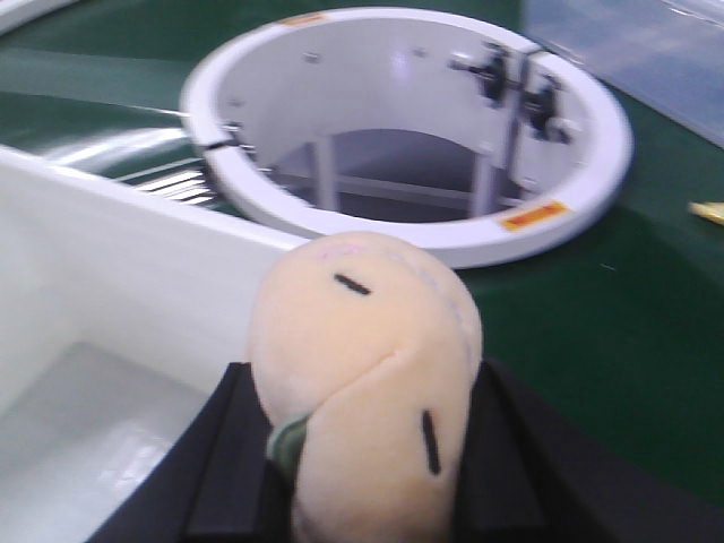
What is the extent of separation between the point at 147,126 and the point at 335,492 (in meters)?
0.819

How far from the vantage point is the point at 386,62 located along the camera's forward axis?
98.1cm

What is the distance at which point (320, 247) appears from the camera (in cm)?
11.0

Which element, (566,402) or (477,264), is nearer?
(566,402)

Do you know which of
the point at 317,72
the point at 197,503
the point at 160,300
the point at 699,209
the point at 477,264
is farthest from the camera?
the point at 317,72

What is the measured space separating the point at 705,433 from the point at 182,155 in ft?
2.198

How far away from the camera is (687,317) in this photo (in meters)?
0.543

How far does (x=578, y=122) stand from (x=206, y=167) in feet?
1.649

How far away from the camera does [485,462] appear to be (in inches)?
3.37

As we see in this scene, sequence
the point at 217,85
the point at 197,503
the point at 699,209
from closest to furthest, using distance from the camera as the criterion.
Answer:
the point at 197,503
the point at 699,209
the point at 217,85

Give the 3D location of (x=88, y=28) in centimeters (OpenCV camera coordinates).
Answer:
(-46.8, -39.4, 98.5)

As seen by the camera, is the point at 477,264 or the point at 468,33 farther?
the point at 468,33

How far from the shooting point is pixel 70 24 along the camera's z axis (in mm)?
996

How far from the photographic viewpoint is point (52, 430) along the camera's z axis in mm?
477

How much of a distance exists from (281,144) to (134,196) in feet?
2.116

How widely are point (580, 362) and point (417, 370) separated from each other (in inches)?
18.30

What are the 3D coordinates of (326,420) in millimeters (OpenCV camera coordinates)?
(-5, 25, 85)

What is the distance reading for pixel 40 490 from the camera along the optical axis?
1.412 ft

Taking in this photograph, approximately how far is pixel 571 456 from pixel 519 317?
485 mm

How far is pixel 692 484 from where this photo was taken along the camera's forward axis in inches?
17.00

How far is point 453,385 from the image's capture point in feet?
0.304

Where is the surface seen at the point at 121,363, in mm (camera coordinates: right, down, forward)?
(-221, 100, 529)

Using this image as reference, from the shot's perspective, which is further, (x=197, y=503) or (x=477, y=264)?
(x=477, y=264)
